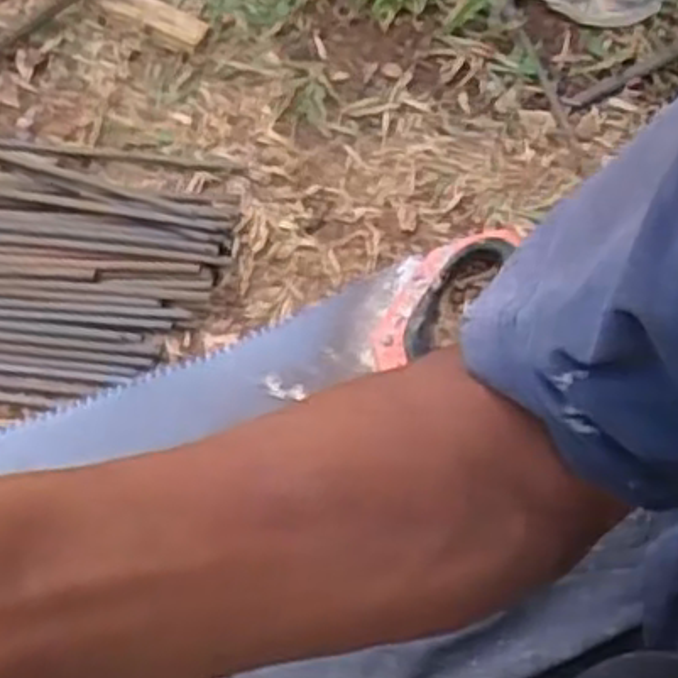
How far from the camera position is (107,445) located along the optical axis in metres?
0.756

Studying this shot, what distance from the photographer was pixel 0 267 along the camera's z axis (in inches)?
32.35

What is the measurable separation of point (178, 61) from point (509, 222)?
1.015ft

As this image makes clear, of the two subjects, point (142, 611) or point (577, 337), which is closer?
point (142, 611)

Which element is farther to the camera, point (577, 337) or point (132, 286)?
point (132, 286)

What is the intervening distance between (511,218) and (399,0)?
0.217 meters

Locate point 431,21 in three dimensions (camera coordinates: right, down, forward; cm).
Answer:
(7.7, -26.1, 86.9)

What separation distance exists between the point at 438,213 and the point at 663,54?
0.231 m

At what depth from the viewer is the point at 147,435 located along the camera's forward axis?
29.80 inches

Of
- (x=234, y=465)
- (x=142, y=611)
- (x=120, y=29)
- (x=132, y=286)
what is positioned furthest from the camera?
(x=120, y=29)

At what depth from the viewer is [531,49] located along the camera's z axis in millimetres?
853

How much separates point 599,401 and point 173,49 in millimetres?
683

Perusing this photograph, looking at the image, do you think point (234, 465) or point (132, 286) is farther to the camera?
point (132, 286)

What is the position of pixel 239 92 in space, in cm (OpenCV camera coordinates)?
(-7.8, -20.0, 87.6)

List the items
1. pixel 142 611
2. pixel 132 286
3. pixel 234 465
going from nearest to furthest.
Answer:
pixel 142 611 < pixel 234 465 < pixel 132 286

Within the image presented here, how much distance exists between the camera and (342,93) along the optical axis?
2.824ft

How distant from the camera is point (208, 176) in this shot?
2.786ft

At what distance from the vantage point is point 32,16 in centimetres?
91.7

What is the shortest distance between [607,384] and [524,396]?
35mm

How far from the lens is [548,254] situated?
0.371 metres

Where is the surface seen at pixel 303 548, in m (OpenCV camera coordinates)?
(-0.008, 0.054, 0.278)

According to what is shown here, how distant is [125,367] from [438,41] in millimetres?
358

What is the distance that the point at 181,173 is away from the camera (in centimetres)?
85.7
